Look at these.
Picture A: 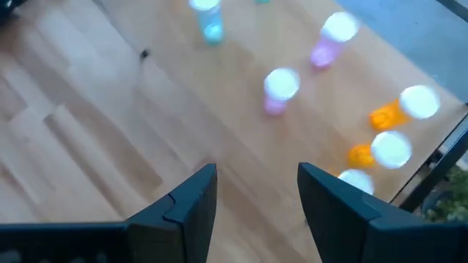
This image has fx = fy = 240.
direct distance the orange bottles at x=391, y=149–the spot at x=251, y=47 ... 175 millimetres
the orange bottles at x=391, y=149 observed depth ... 178 millimetres
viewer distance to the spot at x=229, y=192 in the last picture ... 384 millimetres
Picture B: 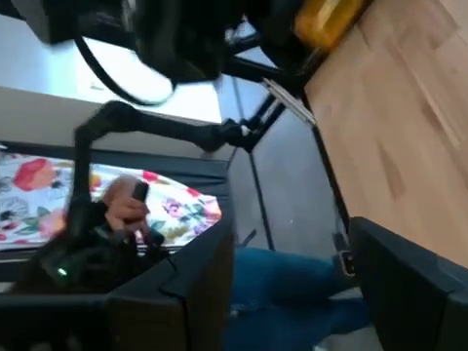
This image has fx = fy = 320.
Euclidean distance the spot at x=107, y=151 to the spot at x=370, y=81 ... 2201 millimetres
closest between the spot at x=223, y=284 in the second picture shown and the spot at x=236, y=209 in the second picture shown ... the spot at x=223, y=284 in the second picture shown
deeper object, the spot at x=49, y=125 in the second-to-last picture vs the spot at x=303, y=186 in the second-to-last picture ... the spot at x=49, y=125 in the second-to-last picture
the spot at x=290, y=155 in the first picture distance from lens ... 243 millimetres
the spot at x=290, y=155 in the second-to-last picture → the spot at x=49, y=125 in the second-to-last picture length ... 420 millimetres
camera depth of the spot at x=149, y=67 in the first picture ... 432 millimetres
